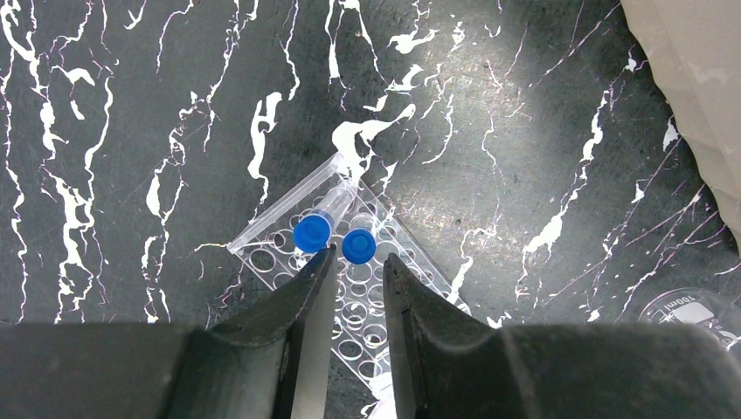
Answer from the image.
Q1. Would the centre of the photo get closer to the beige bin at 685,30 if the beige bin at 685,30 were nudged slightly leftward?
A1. yes

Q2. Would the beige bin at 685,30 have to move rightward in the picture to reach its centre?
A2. no

